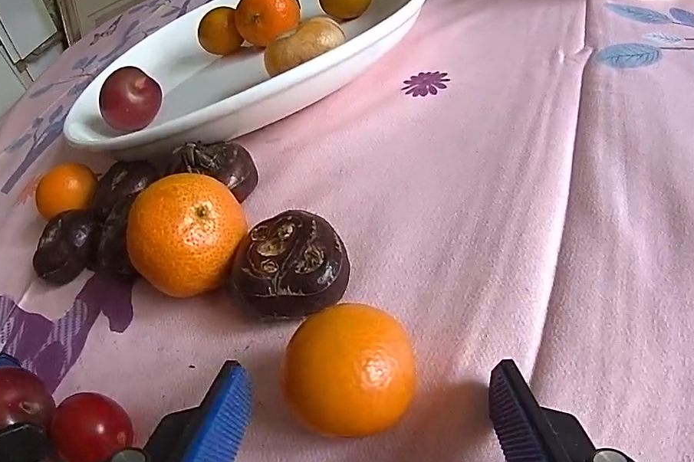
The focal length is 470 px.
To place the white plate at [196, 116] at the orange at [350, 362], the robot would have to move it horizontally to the right in the image.
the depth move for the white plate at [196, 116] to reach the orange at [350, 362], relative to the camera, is closer
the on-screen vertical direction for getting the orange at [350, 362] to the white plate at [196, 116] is up
